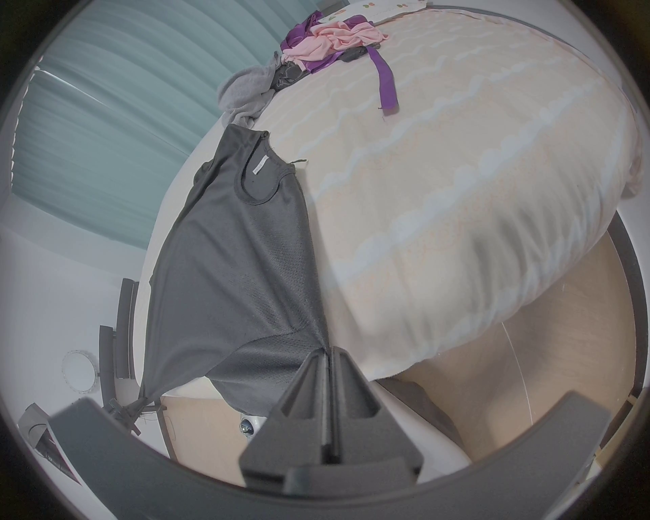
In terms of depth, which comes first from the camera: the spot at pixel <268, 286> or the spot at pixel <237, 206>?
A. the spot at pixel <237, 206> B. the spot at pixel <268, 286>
B
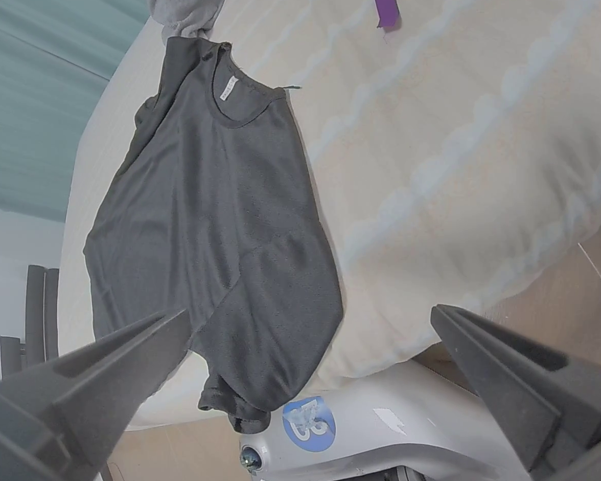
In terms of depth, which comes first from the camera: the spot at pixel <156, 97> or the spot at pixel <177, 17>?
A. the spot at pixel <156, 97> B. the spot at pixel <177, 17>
B
